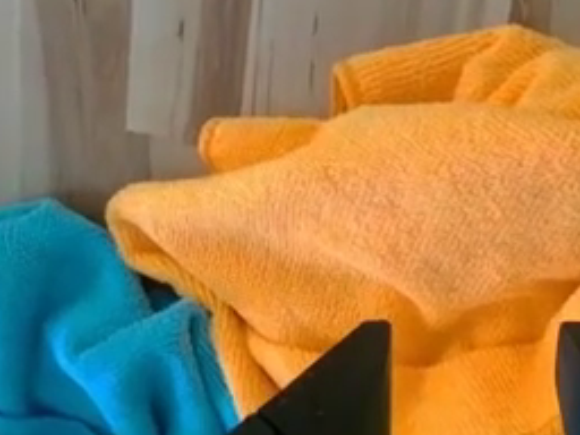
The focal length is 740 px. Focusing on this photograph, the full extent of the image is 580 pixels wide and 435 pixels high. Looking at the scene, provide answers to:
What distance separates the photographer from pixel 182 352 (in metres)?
0.26

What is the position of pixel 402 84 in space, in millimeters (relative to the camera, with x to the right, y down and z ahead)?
(36, -42, 233)

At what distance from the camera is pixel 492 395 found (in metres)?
0.22

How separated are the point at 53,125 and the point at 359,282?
0.14 metres

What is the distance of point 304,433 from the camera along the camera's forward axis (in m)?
0.07

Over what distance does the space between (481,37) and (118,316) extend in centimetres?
16.0

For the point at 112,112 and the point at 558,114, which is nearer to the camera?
the point at 558,114

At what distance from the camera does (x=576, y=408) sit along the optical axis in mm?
91

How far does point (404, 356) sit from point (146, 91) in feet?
0.44

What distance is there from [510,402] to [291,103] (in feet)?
0.41

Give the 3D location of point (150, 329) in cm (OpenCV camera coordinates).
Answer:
(-4.6, 3.8, 25.9)

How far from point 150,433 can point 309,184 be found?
13.2cm

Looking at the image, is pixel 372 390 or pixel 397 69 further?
pixel 397 69

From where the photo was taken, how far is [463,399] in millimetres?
222

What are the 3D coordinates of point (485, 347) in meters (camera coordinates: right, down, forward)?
(0.064, 0.043, 0.232)

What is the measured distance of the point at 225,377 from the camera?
0.26m

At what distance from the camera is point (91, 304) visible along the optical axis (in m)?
0.28

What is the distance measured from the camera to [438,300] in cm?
22.4

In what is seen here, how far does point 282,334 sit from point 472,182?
0.09 m

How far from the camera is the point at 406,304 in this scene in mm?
235

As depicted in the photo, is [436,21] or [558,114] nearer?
[558,114]

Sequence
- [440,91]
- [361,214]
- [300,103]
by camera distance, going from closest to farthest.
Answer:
[361,214]
[440,91]
[300,103]

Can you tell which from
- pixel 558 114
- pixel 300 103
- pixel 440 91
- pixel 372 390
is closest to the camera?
pixel 372 390
